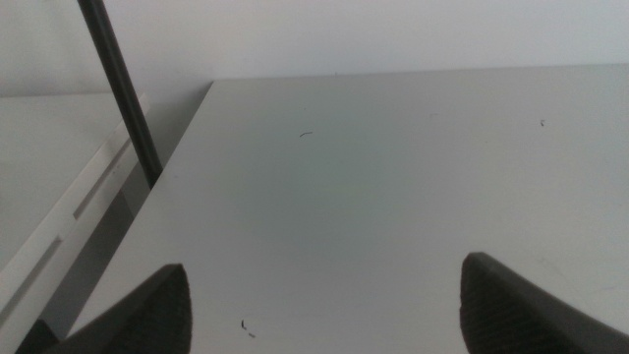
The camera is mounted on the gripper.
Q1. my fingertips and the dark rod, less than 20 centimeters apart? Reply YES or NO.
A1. NO

